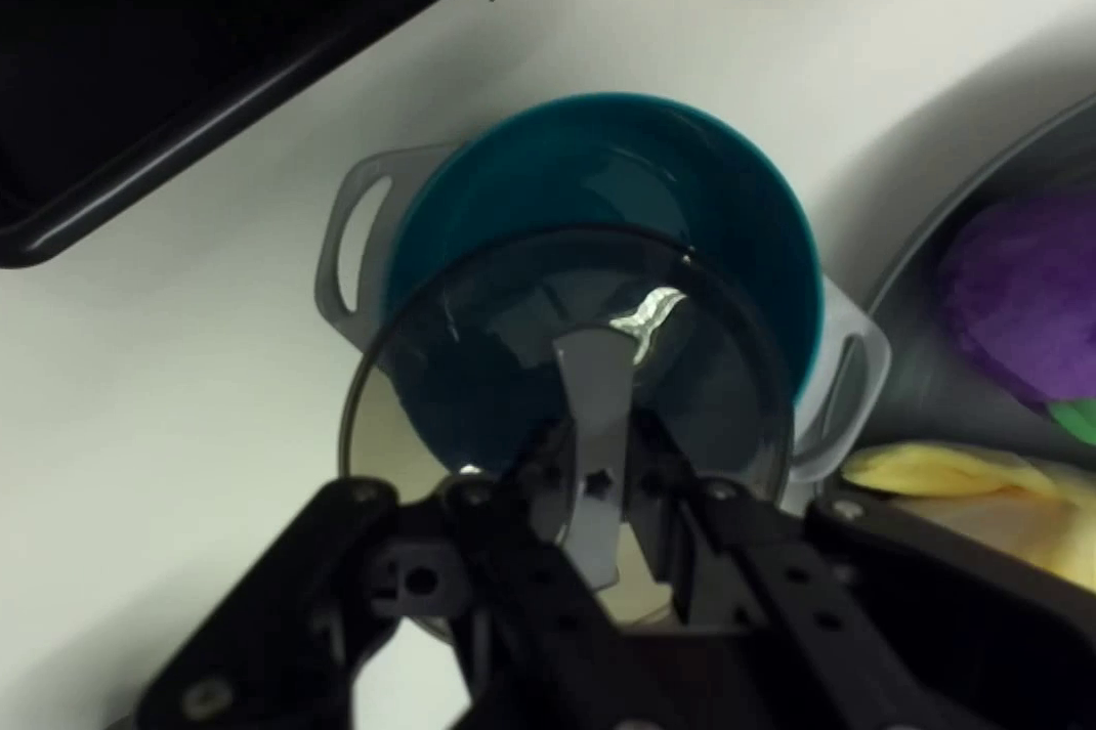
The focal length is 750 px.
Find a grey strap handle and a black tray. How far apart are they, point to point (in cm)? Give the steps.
Grey strap handle: at (406, 165), depth ~ 18.7 cm
Black tray: at (9, 106), depth ~ 26.3 cm
Difference in the image plane ~ 14.8 cm
Depth difference = 26.3 - 18.7 = 7.6 cm
Straight-line distance = sqrt(difference in the image plane**2 + depth difference**2) = sqrt(14.8**2 + 7.6**2) = 16.6 cm
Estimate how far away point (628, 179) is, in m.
0.23
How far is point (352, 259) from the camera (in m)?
0.20
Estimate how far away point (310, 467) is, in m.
0.30
